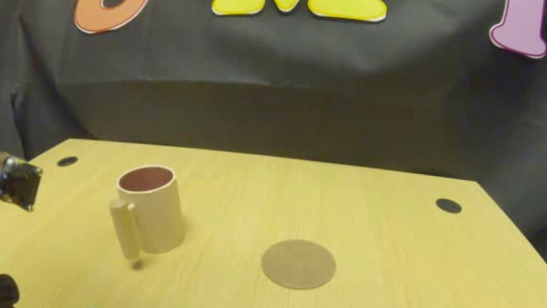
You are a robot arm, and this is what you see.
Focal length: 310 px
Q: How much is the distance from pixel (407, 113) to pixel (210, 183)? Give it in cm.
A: 40.9 cm
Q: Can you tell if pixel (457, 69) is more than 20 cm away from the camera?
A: yep
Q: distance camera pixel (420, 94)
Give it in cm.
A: 53.2 cm
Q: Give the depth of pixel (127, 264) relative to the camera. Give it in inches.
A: 12.4 in
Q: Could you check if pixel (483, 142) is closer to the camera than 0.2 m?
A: nope
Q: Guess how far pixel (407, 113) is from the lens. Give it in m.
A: 0.555 m
